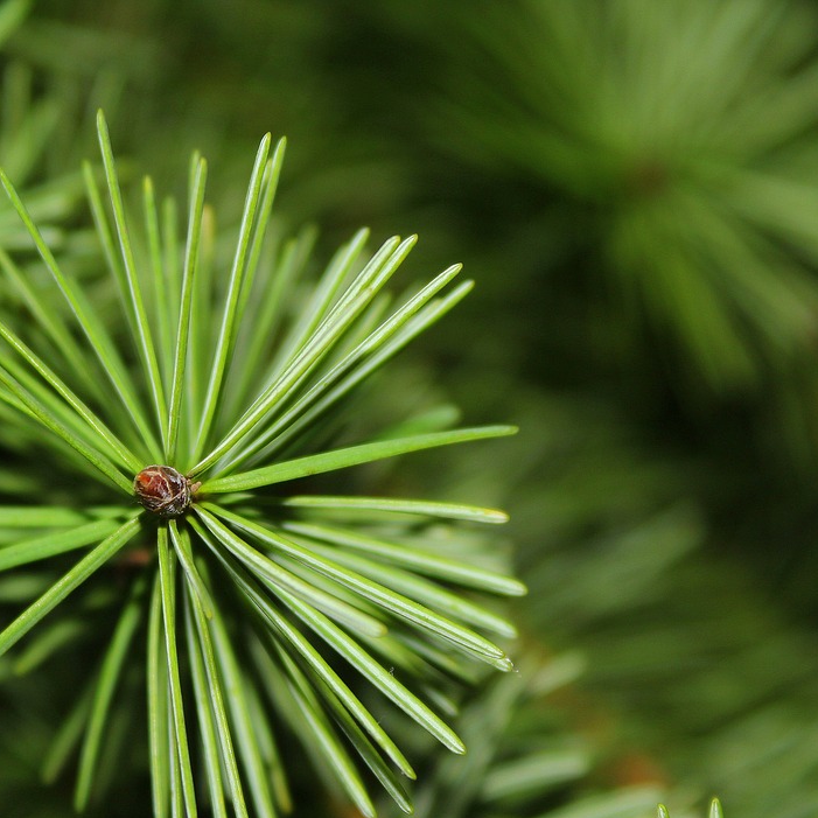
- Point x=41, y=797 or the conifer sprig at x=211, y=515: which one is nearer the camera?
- the conifer sprig at x=211, y=515
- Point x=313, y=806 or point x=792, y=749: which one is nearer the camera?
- point x=313, y=806
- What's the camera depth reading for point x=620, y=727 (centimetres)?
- 13.5cm
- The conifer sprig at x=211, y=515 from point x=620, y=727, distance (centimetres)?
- 6.2cm
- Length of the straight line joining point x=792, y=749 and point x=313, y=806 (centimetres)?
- 5.2cm
